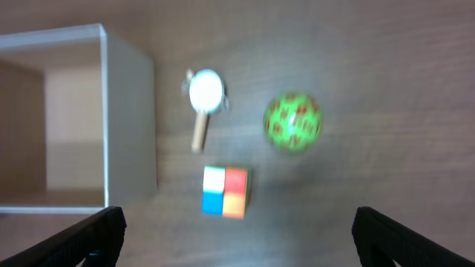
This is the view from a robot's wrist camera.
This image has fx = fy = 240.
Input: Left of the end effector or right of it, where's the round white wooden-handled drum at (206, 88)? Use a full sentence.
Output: The lateral correction needed for the round white wooden-handled drum at (206, 88) is to the left.
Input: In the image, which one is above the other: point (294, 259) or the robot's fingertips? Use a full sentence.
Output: In the image, the robot's fingertips are above point (294, 259).
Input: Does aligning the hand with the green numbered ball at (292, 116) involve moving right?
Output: Yes.
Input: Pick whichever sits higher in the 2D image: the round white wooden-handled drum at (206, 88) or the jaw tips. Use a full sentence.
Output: The round white wooden-handled drum at (206, 88) is higher in the 2D image.
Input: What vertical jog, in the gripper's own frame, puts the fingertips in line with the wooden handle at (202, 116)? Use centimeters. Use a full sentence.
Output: The up/down offset of the wooden handle at (202, 116) from the tool axis, in the gripper frame, is 4.0cm down.
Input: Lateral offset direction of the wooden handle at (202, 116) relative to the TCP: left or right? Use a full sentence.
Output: The side of the gripper that the wooden handle at (202, 116) is on is the left.
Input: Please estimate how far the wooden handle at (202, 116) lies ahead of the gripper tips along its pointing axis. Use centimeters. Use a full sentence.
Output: The remaining forward travel before the fingers are even with the wooden handle at (202, 116) is 22.3cm.
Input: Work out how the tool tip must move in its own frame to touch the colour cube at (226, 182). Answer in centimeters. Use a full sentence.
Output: The hand-frame displacement from the fingertips to the colour cube at (226, 182) is 1.1cm to the left, 9.2cm down and 15.0cm forward.
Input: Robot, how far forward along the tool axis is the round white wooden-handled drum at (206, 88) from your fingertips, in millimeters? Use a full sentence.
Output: The forward offset of the round white wooden-handled drum at (206, 88) from the gripper's fingertips along the gripper's pointing direction is 238mm.
